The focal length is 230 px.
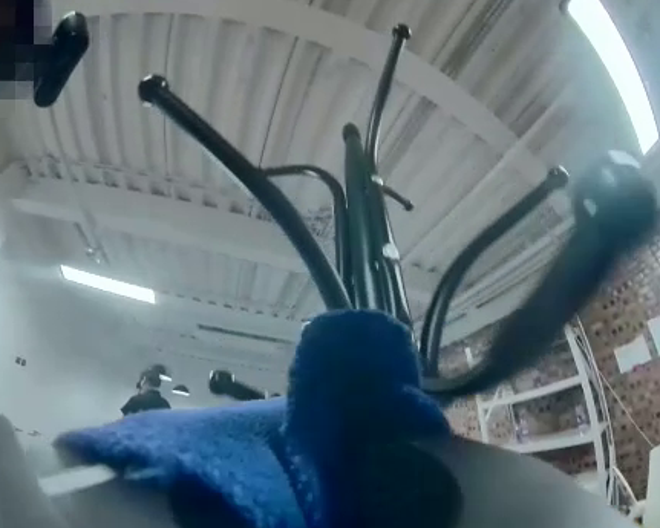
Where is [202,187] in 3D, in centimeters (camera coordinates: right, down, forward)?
(-109.7, -68.8, 183.8)

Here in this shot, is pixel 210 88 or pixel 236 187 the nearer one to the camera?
pixel 210 88

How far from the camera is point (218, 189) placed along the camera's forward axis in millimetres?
1861

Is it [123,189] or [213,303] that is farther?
[213,303]

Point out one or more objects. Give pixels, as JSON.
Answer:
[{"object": "cloth", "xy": [320, 433]}, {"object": "pole", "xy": [366, 244]}]

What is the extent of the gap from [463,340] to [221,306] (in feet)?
11.994

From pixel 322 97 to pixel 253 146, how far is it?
1.979 ft

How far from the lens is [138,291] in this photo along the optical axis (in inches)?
77.52

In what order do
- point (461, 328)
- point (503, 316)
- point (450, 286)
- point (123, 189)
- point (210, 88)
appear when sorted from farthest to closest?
point (461, 328), point (503, 316), point (123, 189), point (210, 88), point (450, 286)

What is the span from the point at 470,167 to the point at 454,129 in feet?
1.229

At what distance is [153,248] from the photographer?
7.869 ft

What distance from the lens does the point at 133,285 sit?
195.4 centimetres

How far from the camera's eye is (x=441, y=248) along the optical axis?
2421 millimetres

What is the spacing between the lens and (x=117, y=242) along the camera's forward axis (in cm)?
227.5

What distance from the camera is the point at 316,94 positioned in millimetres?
1323

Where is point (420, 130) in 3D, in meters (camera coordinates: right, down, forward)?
(0.630, -0.947, 1.481)

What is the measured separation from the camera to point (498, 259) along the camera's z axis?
98.33 inches

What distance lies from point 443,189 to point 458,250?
90.1cm
